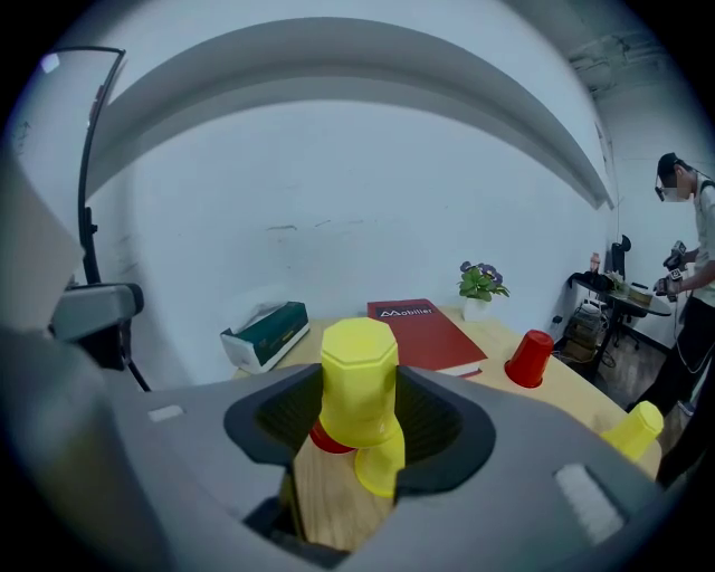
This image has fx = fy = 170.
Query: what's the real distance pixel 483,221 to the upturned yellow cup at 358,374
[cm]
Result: 61.9
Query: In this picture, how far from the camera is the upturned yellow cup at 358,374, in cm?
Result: 9.4
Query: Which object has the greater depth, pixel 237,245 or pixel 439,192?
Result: pixel 439,192
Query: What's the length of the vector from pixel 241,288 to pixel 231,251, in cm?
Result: 10.0
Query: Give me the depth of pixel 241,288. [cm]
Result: 39.6
